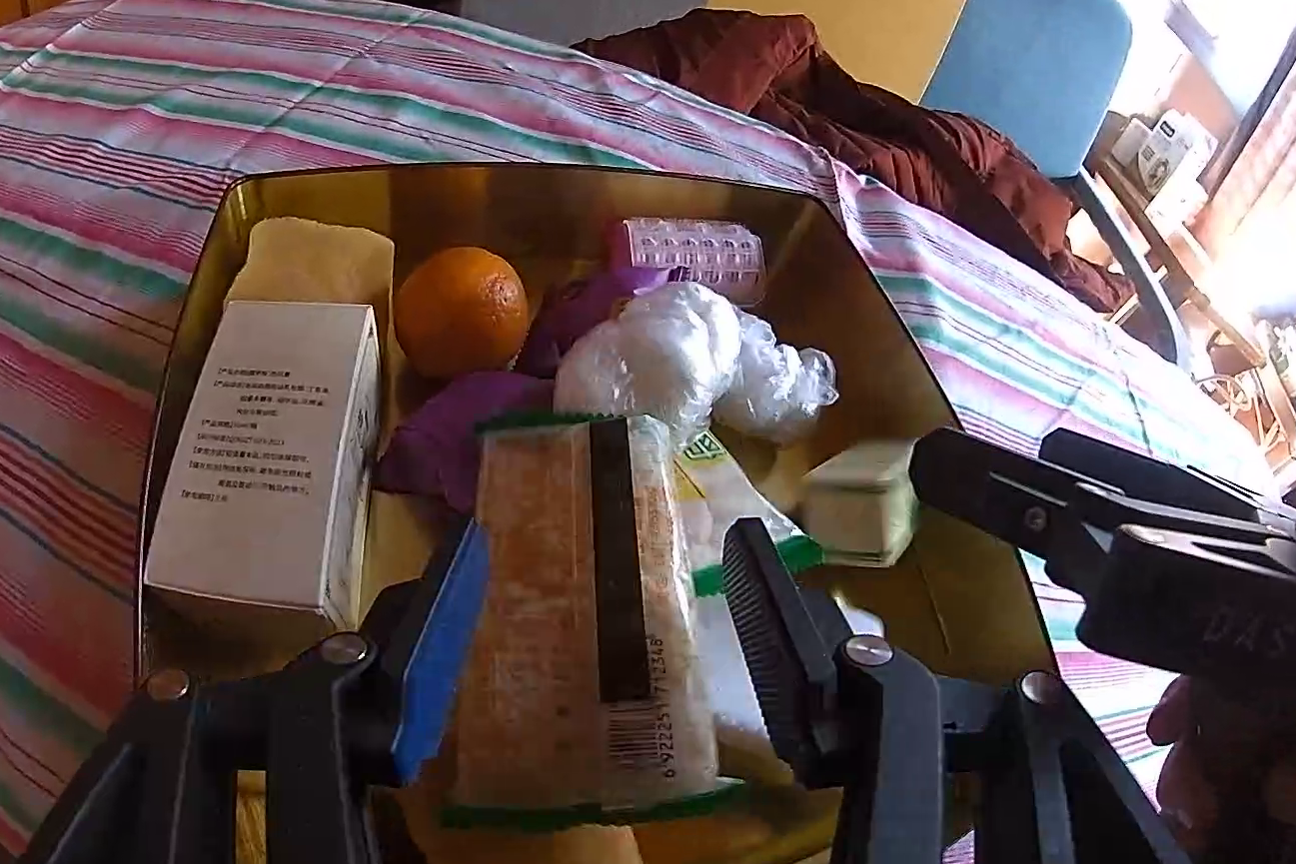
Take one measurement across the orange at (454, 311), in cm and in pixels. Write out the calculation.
Real size ≈ 4.9 cm
Endpoints: (393, 323), (526, 299)
Size in the image = √((526 − 393)² + (323 − 299)²) = 135 px
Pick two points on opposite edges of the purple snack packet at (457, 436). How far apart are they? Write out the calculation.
Real size ≈ 4.7 cm
Endpoints: (415, 494), (507, 371)
Size in the image = √((507 − 415)² + (494 − 371)²) = 154 px
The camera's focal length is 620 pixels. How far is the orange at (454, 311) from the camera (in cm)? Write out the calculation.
Depth = focal length × real size / size in the image = 620 × 4.9 / 135 = 22.5 cm
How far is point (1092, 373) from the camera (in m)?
0.394
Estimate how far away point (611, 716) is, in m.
0.111
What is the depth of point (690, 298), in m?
0.195
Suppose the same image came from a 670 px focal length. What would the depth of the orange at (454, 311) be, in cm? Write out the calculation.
Depth = focal length × real size / size in the image = 670 × 4.9 / 135 = 24.3 cm
